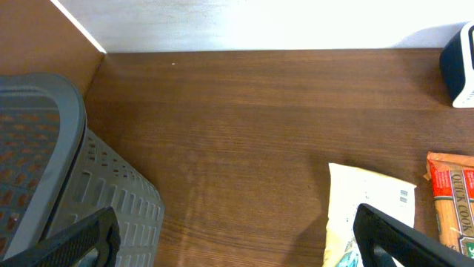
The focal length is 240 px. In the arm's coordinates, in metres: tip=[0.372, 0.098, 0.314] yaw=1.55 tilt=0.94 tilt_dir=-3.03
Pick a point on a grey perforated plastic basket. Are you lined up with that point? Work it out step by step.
Grey perforated plastic basket: at (45, 202)
Spot straight below the gripper: (271, 247)
Offset right in the image: about -0.139 m
Offset up in the image: about 0.018 m
Image right, in the arm's axes = (cos(yaw), sin(yaw)) = (cos(1.55), sin(1.55)) = (0.021, 1.000)
Image up, in the arm's axes = (-sin(yaw), cos(yaw)) = (-1.000, 0.021)
Move = offset right * image right + offset up * image up = -0.139 * (0.021, 1.000) + 0.018 * (-1.000, 0.021) = (-0.021, -0.139) m
Target = tip + move = (0.372, 0.098) + (-0.021, -0.139) = (0.351, -0.041) m
Length of the move = sqrt((-0.021)^2 + (-0.139)^2) = 0.141 m
Lined up (within 0.02 m)? 0.141 >= 0.02, so no
